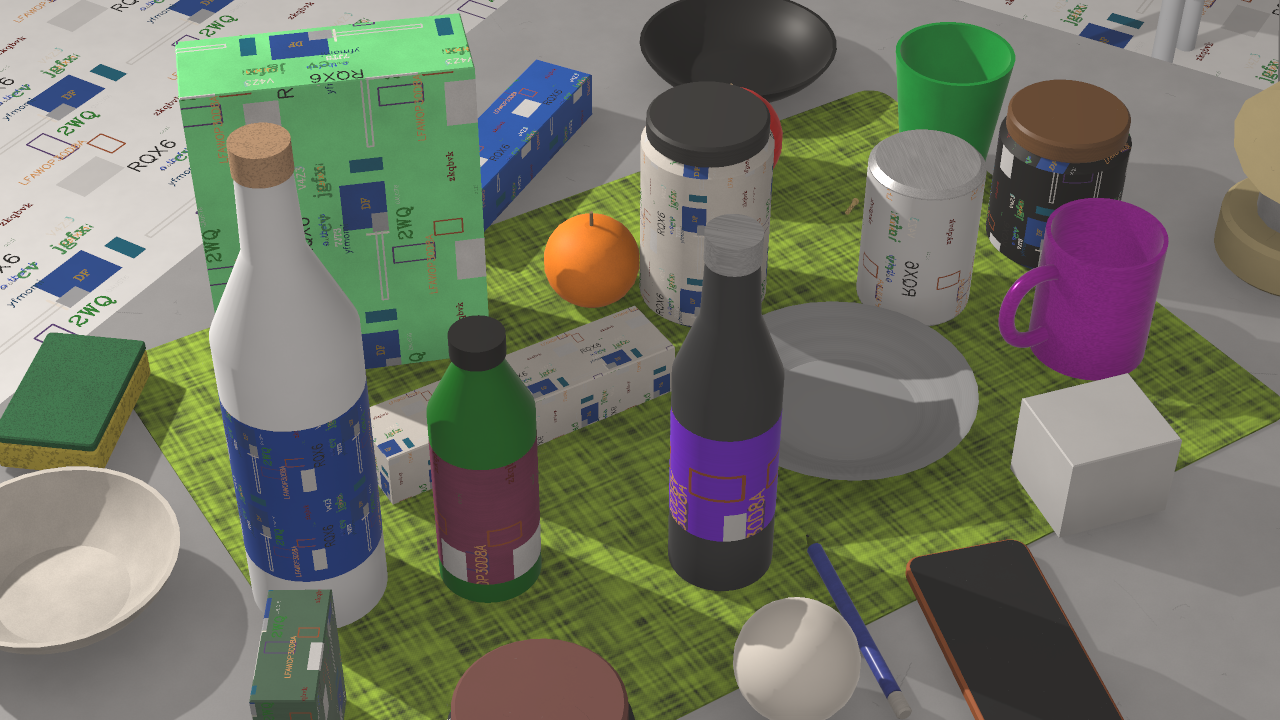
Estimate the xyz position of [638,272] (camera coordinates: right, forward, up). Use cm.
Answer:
(-0.1, 137.1, 5.9)

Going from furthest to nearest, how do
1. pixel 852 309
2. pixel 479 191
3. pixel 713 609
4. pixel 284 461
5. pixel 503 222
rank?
pixel 503 222 → pixel 852 309 → pixel 479 191 → pixel 713 609 → pixel 284 461

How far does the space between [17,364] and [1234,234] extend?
159.1 centimetres

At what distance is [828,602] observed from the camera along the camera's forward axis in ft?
3.758

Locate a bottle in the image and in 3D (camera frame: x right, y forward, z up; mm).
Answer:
(484,468), at (-82, 1076, -57)

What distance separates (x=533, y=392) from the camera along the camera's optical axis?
1.223 m

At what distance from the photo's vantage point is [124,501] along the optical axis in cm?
117.1

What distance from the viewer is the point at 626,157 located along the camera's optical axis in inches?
58.10

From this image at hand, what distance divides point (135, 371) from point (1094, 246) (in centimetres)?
61.1

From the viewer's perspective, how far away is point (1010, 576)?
115.0 cm

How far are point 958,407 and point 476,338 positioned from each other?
13.45 inches

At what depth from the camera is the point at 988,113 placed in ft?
4.569

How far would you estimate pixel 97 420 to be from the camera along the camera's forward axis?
1.217m

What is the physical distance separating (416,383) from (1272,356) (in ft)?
1.797

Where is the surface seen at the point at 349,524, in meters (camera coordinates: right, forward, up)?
(-0.155, 1.087, -0.088)

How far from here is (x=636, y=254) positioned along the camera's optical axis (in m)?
1.323

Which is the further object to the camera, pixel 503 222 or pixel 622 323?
pixel 503 222

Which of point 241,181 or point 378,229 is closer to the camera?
point 241,181

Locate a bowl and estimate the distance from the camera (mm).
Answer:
(79, 556), 1166 mm
